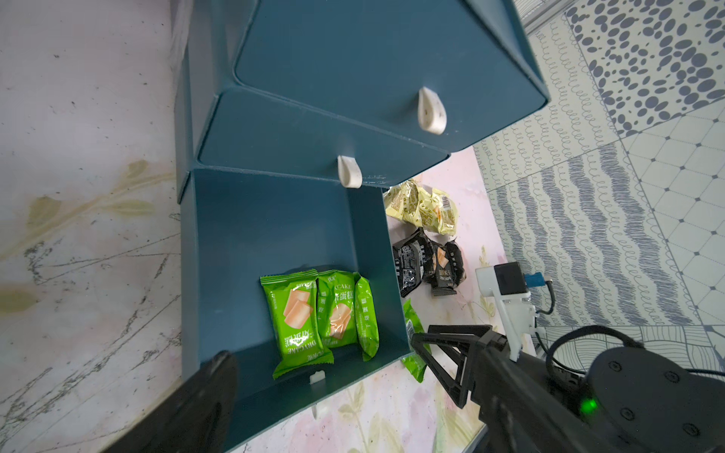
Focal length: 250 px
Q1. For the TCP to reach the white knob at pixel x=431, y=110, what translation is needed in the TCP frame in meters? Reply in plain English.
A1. Roughly 0.04 m to the right, 0.08 m up and 0.08 m forward.

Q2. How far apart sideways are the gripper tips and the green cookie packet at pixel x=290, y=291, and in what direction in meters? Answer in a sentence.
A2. It comes to 0.06 m to the left.

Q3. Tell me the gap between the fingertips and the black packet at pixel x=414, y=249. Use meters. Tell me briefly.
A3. 0.26 m from the fingertips.

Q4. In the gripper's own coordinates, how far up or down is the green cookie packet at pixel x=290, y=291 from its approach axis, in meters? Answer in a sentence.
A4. For the arm to point straight at the green cookie packet at pixel x=290, y=291, its up/down shift in gripper coordinates is 0.07 m down.

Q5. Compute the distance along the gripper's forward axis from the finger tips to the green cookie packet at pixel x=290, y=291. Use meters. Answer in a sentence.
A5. That'd be 0.12 m.

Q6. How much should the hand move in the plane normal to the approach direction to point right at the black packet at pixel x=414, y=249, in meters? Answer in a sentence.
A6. In the gripper frame, pointing the fingers straight at the black packet at pixel x=414, y=249 calls for a shift of 0.08 m to the right and 0.10 m down.

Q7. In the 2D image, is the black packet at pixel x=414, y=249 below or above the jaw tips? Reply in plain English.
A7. In the 2D image, the black packet at pixel x=414, y=249 is above the jaw tips.

